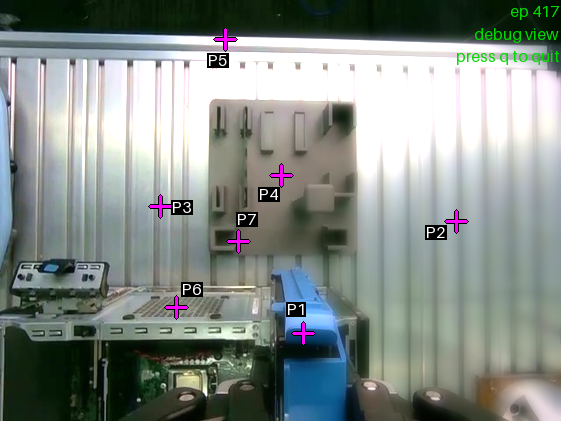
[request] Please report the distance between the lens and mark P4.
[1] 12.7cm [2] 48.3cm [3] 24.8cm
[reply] 2
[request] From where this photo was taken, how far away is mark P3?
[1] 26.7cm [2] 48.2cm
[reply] 2
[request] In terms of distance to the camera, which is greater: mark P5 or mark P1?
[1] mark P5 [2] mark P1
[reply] 1
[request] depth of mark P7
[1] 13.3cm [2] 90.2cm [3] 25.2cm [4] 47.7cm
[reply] 4
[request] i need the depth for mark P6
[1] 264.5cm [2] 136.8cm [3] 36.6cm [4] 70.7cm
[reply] 3
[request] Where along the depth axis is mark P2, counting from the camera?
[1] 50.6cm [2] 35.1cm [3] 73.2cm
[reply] 1
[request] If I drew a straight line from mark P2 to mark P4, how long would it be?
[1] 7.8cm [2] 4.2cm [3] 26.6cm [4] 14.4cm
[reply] 3
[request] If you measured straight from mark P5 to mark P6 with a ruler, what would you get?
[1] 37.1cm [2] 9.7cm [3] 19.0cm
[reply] 1
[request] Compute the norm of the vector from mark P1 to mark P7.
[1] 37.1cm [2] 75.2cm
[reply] 1
